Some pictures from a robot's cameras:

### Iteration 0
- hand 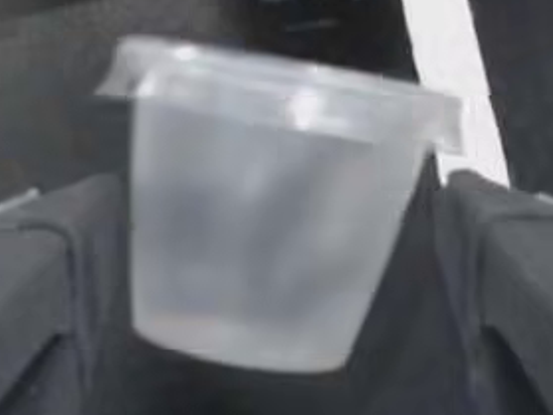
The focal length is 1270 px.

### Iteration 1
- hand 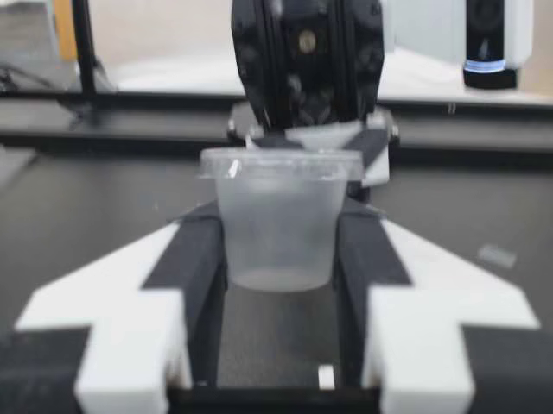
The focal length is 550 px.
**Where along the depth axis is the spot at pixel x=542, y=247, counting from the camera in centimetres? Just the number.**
47.7

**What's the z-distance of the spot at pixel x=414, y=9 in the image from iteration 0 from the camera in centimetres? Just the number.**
17.9

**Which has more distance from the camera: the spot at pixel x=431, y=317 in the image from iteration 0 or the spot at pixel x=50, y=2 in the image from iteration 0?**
spot at pixel x=50, y=2 in the image from iteration 0

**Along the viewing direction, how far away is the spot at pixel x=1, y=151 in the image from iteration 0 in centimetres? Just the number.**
18.6

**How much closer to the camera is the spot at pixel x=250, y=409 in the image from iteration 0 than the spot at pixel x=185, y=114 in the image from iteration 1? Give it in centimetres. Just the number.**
61.4

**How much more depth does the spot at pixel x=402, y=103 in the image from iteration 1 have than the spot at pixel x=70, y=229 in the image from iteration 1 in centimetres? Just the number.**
29.4

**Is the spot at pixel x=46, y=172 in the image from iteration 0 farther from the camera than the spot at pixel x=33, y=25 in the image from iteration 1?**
nope

